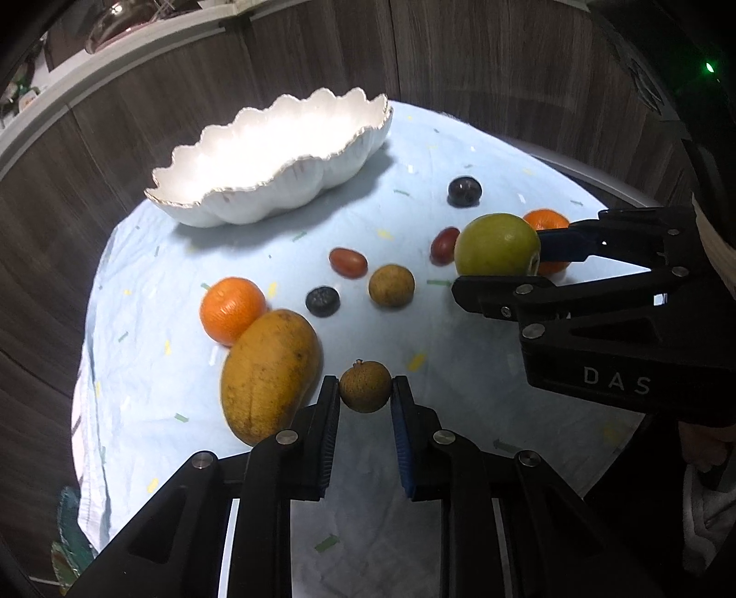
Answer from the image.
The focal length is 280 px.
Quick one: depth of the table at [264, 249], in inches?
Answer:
approximately 8.9 in
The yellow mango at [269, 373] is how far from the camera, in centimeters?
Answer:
approximately 12.6 cm
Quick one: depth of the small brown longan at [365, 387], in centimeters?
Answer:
approximately 10.8 cm
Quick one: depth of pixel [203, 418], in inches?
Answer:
approximately 5.7 in
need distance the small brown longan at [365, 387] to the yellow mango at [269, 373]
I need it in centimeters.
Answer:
approximately 4.8 cm
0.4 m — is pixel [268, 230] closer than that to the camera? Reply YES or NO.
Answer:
YES
